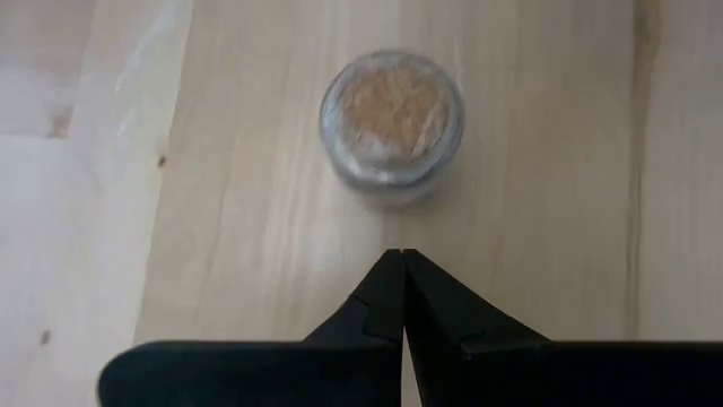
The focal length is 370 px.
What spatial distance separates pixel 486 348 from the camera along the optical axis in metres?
0.05

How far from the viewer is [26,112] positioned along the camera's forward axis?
0.16 meters

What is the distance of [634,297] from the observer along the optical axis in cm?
13.5

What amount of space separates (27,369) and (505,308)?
0.19 metres

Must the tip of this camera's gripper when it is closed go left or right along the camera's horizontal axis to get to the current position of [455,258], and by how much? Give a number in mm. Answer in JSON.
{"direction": "right", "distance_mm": 25}

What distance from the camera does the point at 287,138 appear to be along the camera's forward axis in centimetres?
15.0

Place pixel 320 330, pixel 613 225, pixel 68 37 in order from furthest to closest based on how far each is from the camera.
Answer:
pixel 68 37 > pixel 613 225 > pixel 320 330

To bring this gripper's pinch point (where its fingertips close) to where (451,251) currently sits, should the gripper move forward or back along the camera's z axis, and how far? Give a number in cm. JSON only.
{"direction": "forward", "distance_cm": 3.1}

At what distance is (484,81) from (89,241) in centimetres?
17.5

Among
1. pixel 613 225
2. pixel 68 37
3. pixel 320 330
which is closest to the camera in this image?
pixel 320 330

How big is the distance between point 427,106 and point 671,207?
0.375 feet

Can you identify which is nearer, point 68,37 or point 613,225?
point 613,225

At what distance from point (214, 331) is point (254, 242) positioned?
0.04m

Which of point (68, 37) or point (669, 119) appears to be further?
point (68, 37)

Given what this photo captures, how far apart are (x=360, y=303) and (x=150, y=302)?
11.5 cm

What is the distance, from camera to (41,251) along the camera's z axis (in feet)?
0.49

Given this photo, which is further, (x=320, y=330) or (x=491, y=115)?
(x=491, y=115)

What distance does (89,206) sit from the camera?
15.2cm

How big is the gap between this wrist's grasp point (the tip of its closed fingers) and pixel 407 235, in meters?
0.03

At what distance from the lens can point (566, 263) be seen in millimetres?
138

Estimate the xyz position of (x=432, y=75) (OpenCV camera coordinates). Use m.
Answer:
(0.017, -0.033, 0.092)

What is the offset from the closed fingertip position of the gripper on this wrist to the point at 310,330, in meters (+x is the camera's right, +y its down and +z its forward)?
(-0.031, 0.028, 0.031)

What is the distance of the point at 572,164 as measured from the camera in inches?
5.59

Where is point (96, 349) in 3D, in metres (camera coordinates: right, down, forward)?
(-0.107, 0.057, 0.144)

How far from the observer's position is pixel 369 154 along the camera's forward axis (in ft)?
0.30

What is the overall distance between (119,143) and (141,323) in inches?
2.99

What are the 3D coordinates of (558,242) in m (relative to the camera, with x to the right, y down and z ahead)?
(0.074, 0.013, 0.139)
